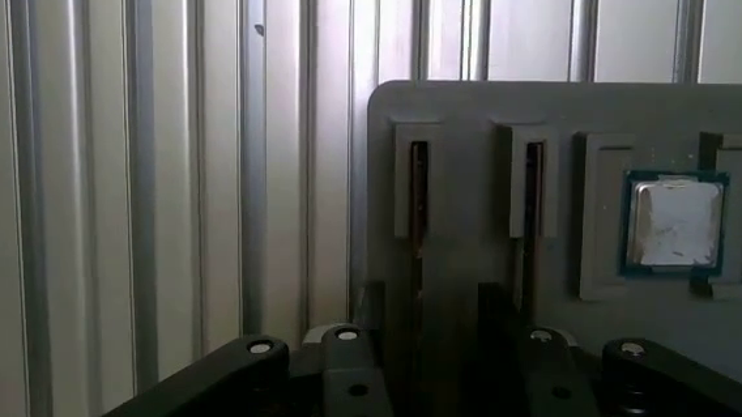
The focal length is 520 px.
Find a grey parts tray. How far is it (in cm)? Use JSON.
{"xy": [741, 320], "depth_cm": 19.0}
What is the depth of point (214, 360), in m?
0.100
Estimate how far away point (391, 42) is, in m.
0.186
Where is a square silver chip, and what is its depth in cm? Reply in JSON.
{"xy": [674, 209], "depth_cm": 17.3}
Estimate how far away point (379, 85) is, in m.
0.181
